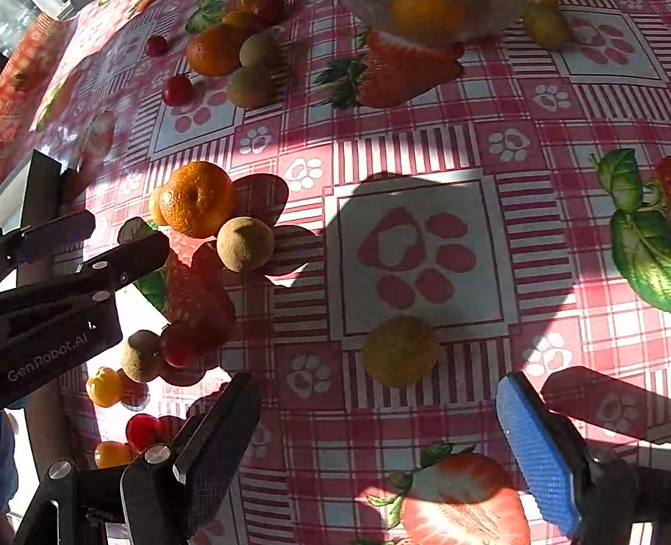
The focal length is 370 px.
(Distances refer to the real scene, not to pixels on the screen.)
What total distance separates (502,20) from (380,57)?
71 mm

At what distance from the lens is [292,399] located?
0.153 m

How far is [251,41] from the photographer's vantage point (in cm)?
18.5

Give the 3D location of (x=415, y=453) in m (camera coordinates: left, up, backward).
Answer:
(-0.030, -0.072, -0.133)

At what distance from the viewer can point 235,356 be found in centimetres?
16.5

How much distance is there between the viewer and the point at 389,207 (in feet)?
0.523

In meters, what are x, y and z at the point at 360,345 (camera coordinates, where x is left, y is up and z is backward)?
(-0.010, -0.030, -0.149)

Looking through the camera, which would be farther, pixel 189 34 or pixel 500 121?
pixel 189 34

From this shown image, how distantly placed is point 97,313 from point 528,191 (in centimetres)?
17.5

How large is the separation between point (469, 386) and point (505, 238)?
0.203 feet

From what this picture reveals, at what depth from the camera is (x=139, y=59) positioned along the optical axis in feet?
0.871

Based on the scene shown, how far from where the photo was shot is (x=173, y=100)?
212mm

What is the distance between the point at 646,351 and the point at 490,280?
0.250 ft

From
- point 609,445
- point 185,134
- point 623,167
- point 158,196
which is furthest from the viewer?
point 185,134

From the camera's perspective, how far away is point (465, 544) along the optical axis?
116 millimetres

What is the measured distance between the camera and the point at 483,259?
0.466ft

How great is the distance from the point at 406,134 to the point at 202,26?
0.216 m

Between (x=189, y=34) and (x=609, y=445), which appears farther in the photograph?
(x=189, y=34)

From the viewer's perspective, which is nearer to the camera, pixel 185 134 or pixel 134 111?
pixel 185 134

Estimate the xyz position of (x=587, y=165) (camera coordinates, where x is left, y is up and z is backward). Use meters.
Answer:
(-0.112, 0.050, -0.136)

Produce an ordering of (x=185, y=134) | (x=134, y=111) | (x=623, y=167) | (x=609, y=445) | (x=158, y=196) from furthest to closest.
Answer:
(x=134, y=111) > (x=185, y=134) > (x=158, y=196) > (x=623, y=167) > (x=609, y=445)

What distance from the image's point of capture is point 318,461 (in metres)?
0.143

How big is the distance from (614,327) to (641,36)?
0.621ft
